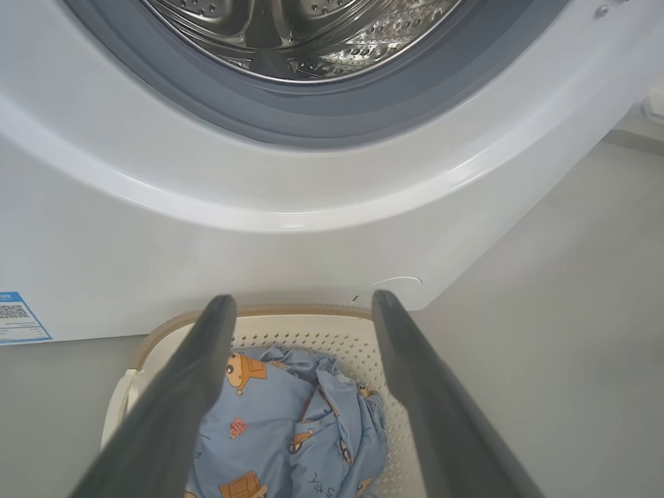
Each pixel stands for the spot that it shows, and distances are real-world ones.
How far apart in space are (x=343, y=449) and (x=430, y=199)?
0.854ft

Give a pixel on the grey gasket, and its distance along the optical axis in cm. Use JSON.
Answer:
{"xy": [313, 125], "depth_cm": 25.2}

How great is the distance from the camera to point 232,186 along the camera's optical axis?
0.274 m

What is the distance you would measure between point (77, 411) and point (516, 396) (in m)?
0.578

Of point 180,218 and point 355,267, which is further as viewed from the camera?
point 355,267

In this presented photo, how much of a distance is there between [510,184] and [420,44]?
16.0cm

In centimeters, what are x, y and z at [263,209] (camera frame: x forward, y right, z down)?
(30.2, -6.1, -3.4)

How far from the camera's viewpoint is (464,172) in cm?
32.2

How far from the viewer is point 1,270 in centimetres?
25.0

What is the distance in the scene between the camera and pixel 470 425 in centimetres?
6.3

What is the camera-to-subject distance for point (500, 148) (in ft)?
1.019

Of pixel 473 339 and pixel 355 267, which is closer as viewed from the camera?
pixel 355 267

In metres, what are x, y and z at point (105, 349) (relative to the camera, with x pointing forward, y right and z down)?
(0.383, -0.262, 0.117)

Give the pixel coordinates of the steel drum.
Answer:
(300, 29)

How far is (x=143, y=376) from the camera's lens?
0.906ft

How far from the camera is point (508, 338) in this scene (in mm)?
597

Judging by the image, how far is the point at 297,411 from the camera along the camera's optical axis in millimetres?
351

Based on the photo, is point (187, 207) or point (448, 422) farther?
point (187, 207)

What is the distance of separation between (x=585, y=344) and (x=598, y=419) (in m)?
0.138
